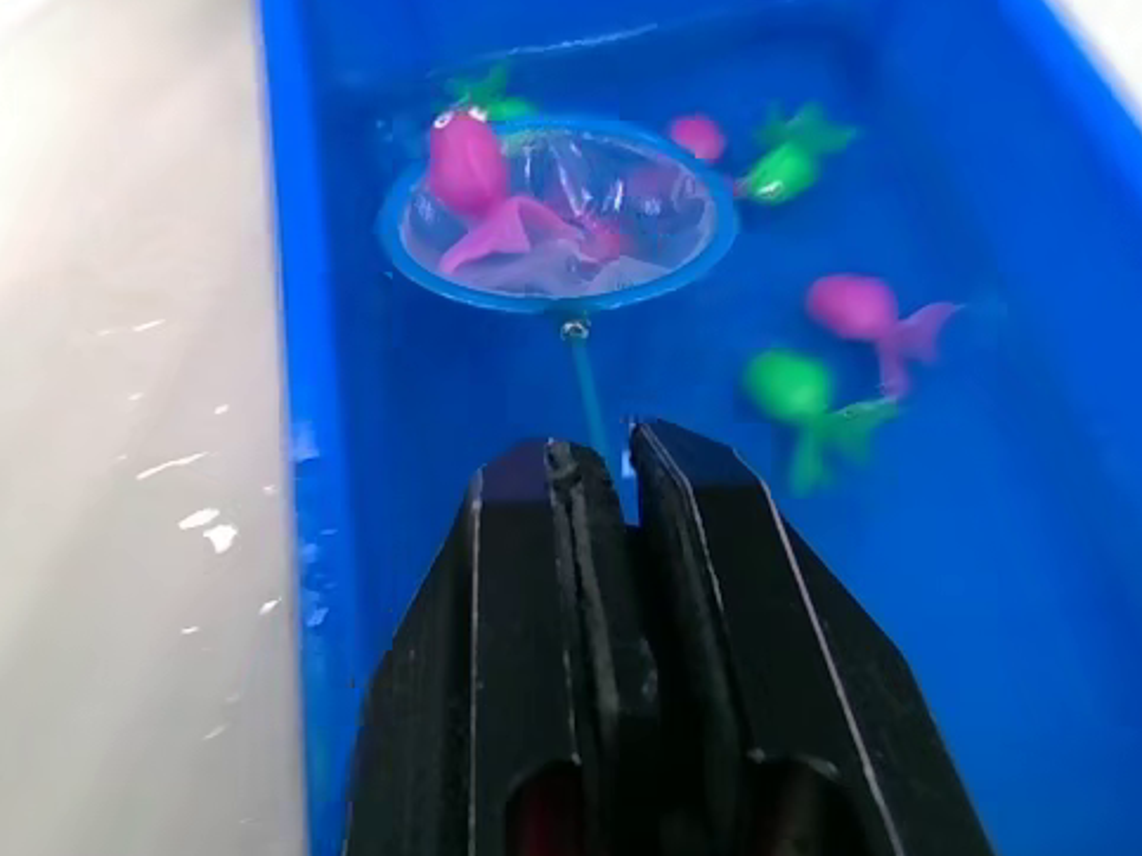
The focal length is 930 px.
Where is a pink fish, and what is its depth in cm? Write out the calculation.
Pixel: (857, 308)
Opposite edges: (846, 275), (932, 361)
Size in the image = √((932 - 846)² + (361 - 275)²) = 122 px
Physical size ≈ 3.0 cm
Depth = focal length × physical size / size in the image = 930 × 3.0 / 122 = 22.9 cm
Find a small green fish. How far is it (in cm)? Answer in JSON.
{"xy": [474, 91], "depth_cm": 28.3}
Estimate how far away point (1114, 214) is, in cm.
20.2
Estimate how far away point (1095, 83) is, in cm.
21.0
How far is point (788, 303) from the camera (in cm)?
24.4
